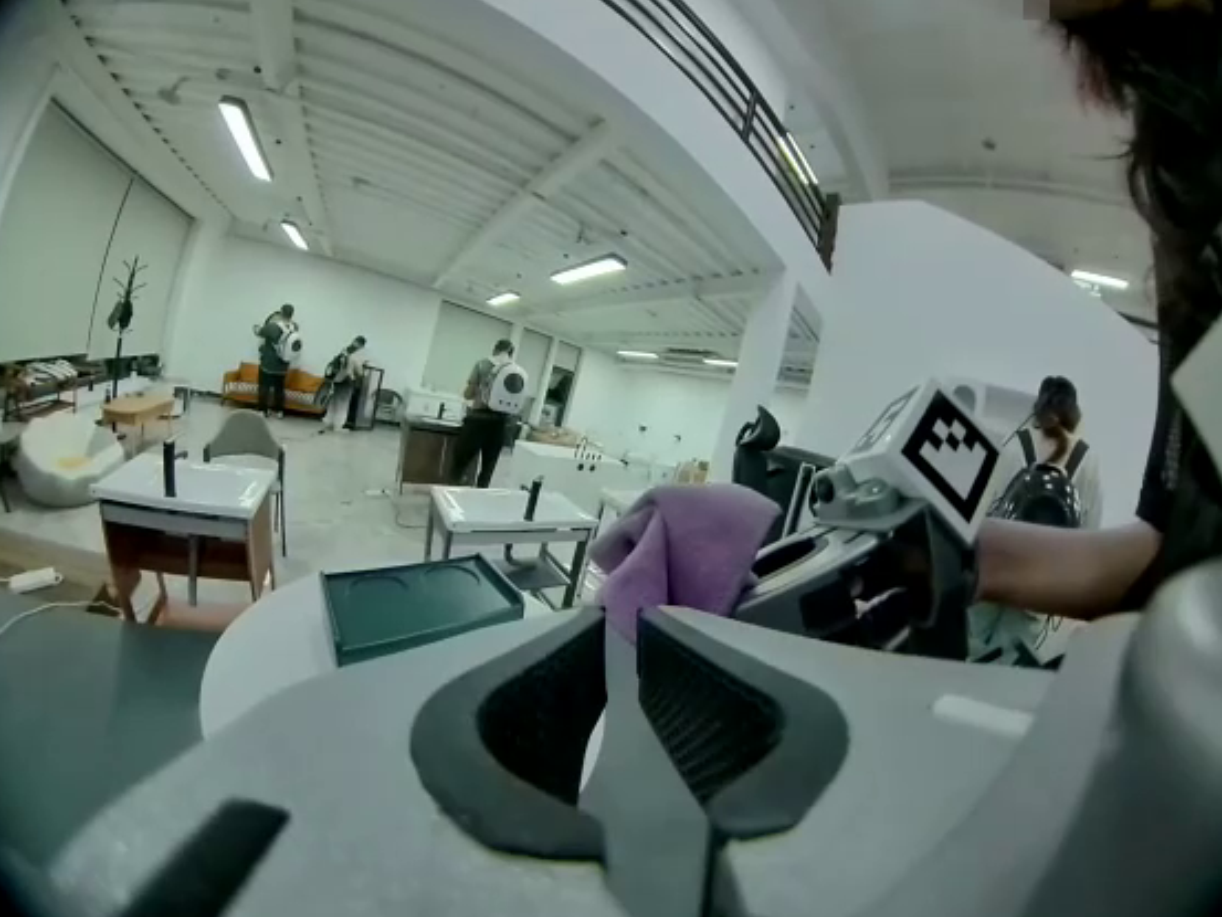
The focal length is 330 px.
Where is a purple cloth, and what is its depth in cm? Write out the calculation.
Pixel: (686, 544)
Edges: (608, 573), (768, 530)
Size in pixels = sqrt((768 - 608)^2 + (573 - 530)^2) = 166 px
Real size: about 7.8 cm
Distance = focal length * real size / size in pixels = 330 * 7.8 / 166 = 15.5 cm
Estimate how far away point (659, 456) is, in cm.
498.1
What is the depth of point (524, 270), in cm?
403.4
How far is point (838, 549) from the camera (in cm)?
14.9
